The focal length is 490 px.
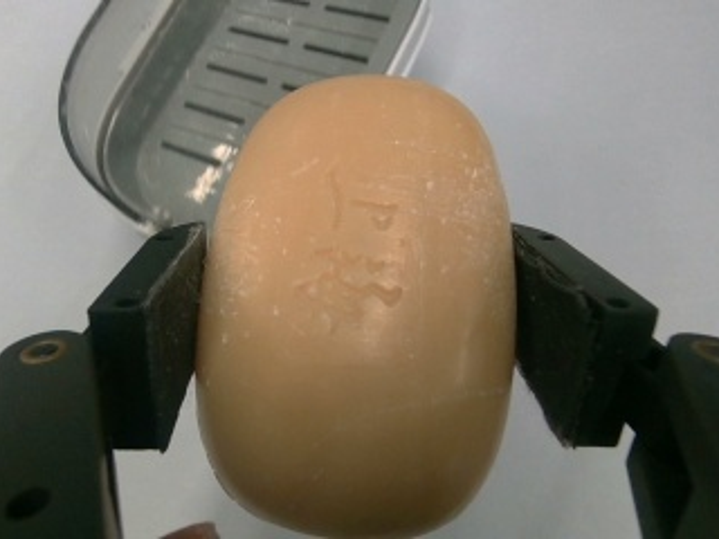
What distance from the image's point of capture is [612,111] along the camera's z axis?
0.647ft

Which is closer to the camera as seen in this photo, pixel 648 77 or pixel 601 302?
pixel 601 302

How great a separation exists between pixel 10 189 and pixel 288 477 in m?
0.182

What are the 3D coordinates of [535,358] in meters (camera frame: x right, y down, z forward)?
(0.031, 0.016, 0.089)

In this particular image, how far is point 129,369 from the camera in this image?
0.070 meters

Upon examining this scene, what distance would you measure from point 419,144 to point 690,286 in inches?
6.22

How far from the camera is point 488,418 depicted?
80 millimetres

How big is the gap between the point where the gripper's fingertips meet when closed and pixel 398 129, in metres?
0.031

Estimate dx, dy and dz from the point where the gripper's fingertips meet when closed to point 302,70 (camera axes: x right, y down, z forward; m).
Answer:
(-0.016, -0.064, 0.060)

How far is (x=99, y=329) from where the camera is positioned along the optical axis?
67mm

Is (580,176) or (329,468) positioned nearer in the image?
(329,468)

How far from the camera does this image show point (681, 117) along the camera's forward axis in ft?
0.649

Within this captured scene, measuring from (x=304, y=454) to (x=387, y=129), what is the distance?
5.6 cm

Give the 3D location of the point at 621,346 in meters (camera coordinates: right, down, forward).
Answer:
(0.038, 0.011, 0.074)

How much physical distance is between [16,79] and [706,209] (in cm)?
28.1

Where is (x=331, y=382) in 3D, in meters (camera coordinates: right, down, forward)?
(-0.004, 0.017, 0.072)

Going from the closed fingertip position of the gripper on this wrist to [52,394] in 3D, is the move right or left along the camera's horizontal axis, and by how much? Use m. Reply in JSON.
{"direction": "left", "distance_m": 0.035}

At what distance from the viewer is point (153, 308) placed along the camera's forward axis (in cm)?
7.1

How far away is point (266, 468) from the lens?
73 millimetres

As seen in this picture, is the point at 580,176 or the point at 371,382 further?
the point at 580,176

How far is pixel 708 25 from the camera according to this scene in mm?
204

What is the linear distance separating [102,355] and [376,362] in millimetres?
40

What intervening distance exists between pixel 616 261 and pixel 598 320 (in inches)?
5.27

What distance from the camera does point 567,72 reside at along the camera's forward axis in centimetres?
20.0

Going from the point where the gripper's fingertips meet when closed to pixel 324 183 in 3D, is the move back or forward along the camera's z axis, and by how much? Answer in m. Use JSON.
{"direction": "back", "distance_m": 0.027}
